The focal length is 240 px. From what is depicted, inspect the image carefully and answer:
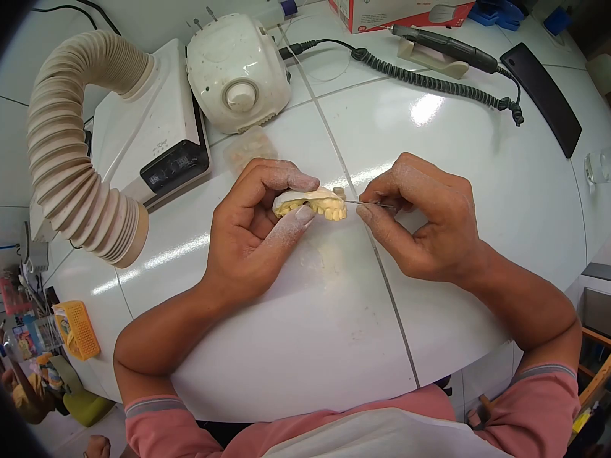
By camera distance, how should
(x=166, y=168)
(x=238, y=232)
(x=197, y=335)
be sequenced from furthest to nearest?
(x=197, y=335) → (x=166, y=168) → (x=238, y=232)

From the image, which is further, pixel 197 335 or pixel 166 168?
pixel 197 335

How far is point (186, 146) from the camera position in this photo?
0.203 meters

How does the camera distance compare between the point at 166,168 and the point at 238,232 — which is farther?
the point at 166,168

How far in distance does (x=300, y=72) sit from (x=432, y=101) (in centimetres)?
16.8

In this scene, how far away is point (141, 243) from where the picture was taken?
157mm

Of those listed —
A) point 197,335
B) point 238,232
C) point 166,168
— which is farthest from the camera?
point 197,335

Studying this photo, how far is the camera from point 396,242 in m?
0.176

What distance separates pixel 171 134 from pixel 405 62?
0.293 meters

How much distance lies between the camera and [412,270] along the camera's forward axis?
0.568 ft

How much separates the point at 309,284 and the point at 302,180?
121 millimetres

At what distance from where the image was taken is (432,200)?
0.144m

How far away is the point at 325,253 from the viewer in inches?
9.80

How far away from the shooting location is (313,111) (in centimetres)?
24.6

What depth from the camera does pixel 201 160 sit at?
0.734 ft

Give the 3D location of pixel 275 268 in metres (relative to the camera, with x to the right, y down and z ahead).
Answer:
(-0.025, 0.032, 0.190)

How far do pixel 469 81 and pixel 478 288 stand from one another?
0.263 m

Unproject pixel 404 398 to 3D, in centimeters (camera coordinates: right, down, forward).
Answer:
(12.4, 22.8, 23.0)

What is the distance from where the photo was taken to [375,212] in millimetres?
185

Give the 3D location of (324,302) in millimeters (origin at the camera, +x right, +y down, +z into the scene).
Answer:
(21, 82, 251)

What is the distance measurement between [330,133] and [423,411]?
1.132 feet

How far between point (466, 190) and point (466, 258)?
0.187ft
